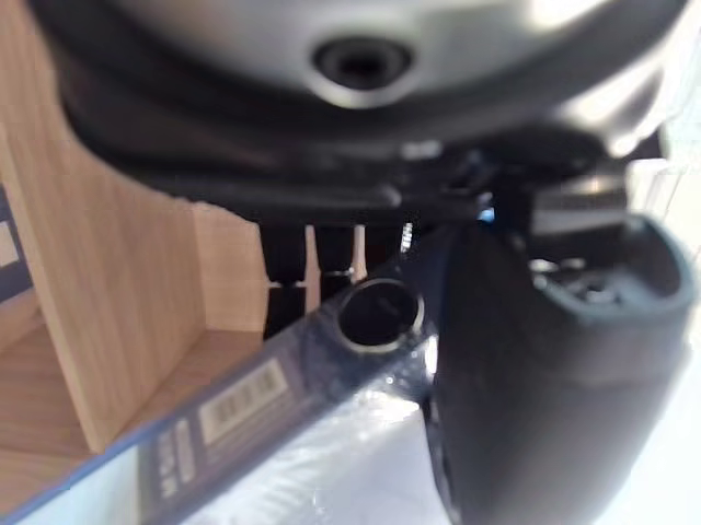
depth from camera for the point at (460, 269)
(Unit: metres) 0.063 metres.
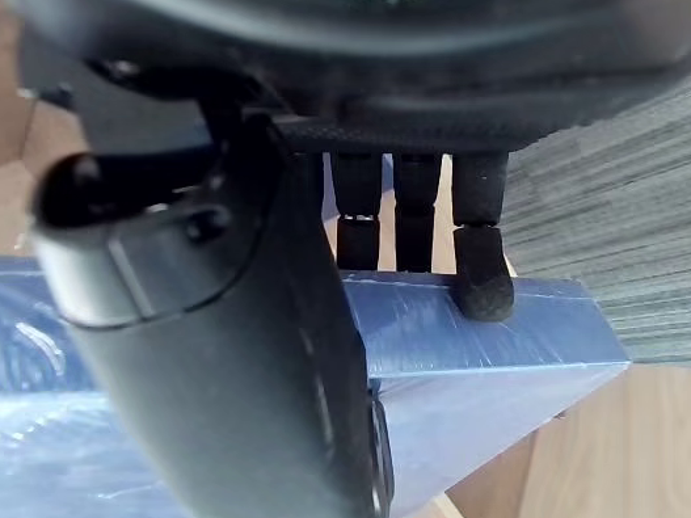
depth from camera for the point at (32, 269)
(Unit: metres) 0.090 metres.
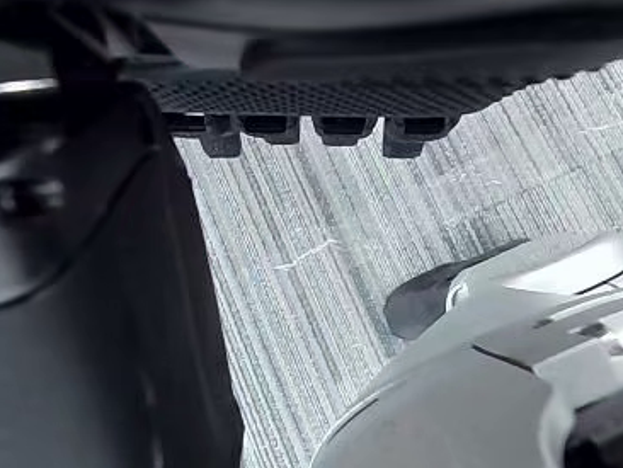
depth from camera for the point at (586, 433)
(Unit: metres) 0.052 metres.
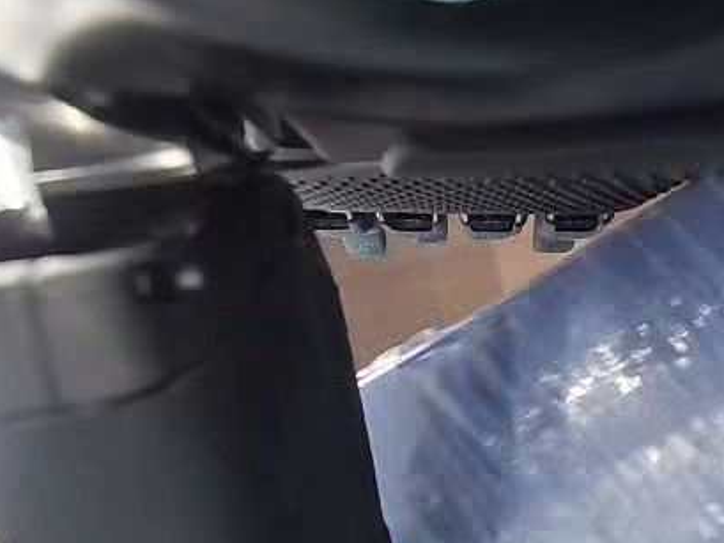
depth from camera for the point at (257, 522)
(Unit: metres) 0.055 metres.
